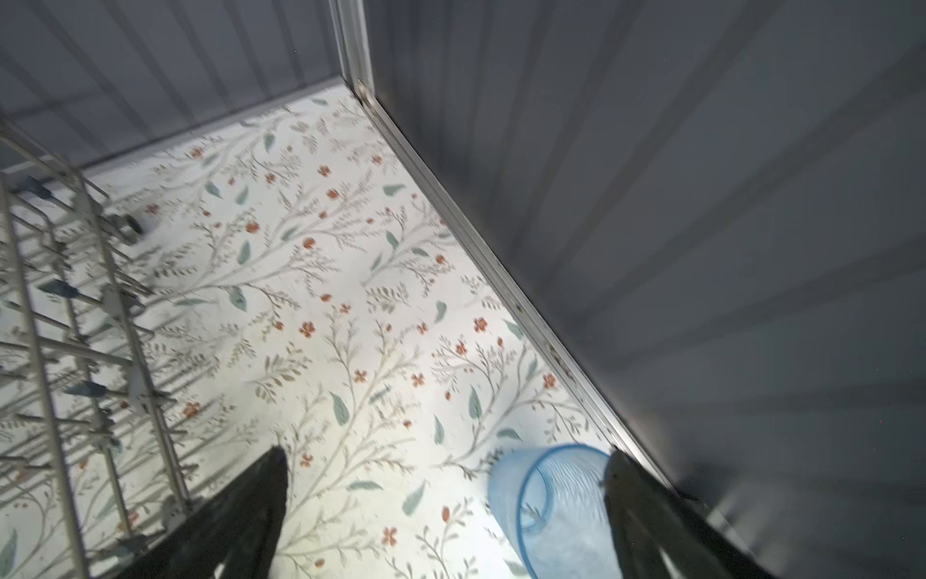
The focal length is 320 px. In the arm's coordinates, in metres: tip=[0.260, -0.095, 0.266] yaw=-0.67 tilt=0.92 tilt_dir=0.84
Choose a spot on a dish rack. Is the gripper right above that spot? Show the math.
Dish rack: at (114, 296)
Spot straight below the gripper: (424, 455)
Gap right in the image ≈ -0.270 m
Gap up in the image ≈ 0.117 m
Image right, in the arm's axes = (cos(yaw), sin(yaw)) = (cos(-0.67), sin(-0.67)) = (0.784, -0.621)
Image up, in the arm's axes = (-sin(yaw), cos(yaw)) = (0.621, 0.784)
Move = gap right × image right + gap up × image up = -0.270 × (0.784, -0.621) + 0.117 × (0.621, 0.784) = (-0.139, 0.259) m
New position = tip + move = (0.260, -0.095) + (-0.139, 0.259) = (0.121, 0.164) m
Length of the move = √((-0.139)² + 0.259²) = 0.294 m
Lined up (within 0.02 m)? 0.294 ≥ 0.02, so no
